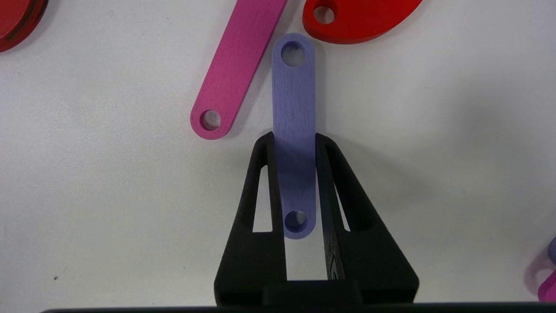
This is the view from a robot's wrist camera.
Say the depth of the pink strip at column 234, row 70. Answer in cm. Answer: 11.7 cm from the camera.
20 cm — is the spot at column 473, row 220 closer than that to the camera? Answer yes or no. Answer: yes
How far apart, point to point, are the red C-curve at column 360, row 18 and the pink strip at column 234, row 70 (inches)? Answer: Somewhere around 2.2 in.
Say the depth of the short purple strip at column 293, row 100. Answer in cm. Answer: 11.2 cm from the camera.
